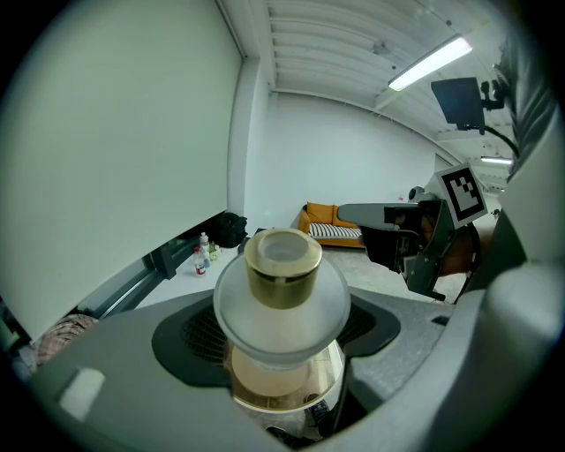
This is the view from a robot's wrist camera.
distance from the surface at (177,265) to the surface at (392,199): 3.7 m
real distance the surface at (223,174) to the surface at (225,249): 0.8 m
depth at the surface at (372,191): 2.4 m
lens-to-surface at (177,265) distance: 0.9 m
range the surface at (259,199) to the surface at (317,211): 1.1 m
